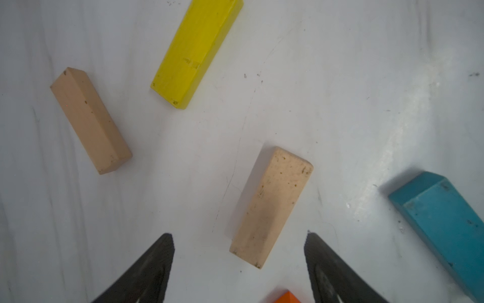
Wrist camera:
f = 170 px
**Question:** Whats the length of the beige block near <284, 179>
I need it in mm.
**Answer:** Looks like 89 millimetres.

**Question:** Based on this photo, what's the distance between the beige block near <284, 179> and the teal-blue wooden block near <427, 200>? I need it in mm.
**Answer:** Approximately 87 millimetres.

**Question:** Ignore everything else; how wide is the beige block near <284, 179>? I need it in mm.
**Answer:** It's about 29 millimetres across.

